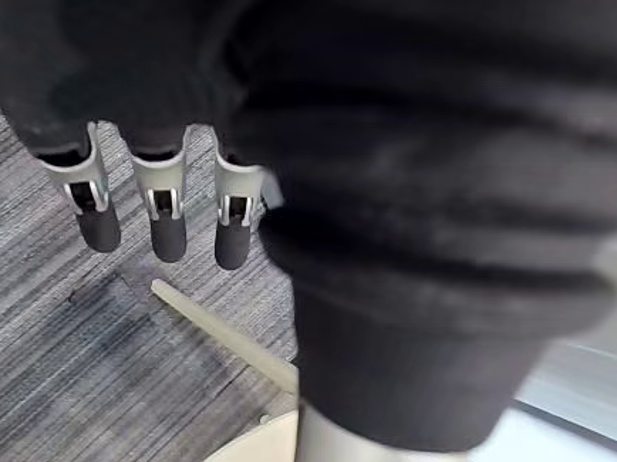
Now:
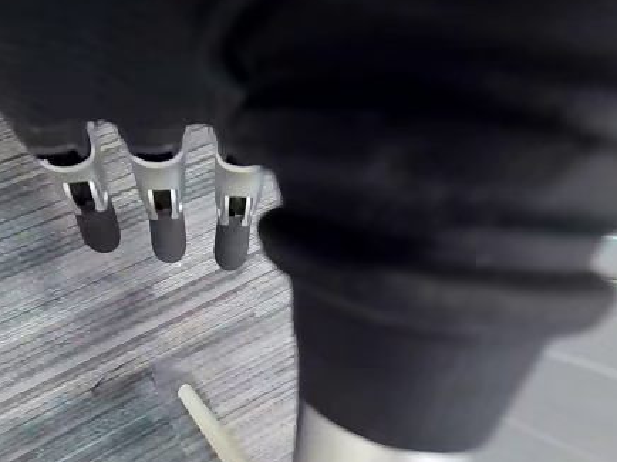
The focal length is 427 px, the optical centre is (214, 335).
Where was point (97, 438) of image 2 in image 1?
[87, 345]
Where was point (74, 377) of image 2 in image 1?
[48, 289]
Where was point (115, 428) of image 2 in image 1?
[101, 332]
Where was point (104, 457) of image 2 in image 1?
[98, 361]
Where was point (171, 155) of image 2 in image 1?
on the gripper
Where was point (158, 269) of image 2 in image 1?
hidden
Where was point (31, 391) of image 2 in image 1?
[12, 309]
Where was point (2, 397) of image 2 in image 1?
out of view
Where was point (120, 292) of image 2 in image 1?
hidden
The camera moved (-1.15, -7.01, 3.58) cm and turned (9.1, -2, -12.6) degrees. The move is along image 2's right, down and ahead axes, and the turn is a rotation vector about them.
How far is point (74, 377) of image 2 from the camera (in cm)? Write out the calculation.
In image 1: (48, 289)
Lens distortion: small
With the camera's turn undone = (48, 289) rotated by (-9.1, 2, 12.6) degrees = (73, 324)
Disparity in y = 324 - 377 = -53 px
Pixels from centre = 324 - 335 = -11 px
Depth = (focal length * move down - pixels from centre * move ahead) / disparity = (427 * (-7.01) - (-11) * 3.58) / (-53) = (-2993.27 - (-39.38)) / (-53) = -2953.89 / (-53) = 55.7 cm
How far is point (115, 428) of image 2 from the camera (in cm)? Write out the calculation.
In image 1: (101, 332)
Lens distortion: small
With the camera's turn undone = (101, 332) rotated by (-9.1, 2, 12.6) degrees = (112, 376)
Disparity in y = 376 - 428 = -52 px
Pixels from centre = 376 - 335 = 41 px
Depth = (focal length * move down - pixels from centre * move ahead) / disparity = (427 * (-7.01) - 41 * 3.58) / (-52) = (-2993.27 - 146.78) / (-52) = -3140.05 / (-52) = 60.4 cm
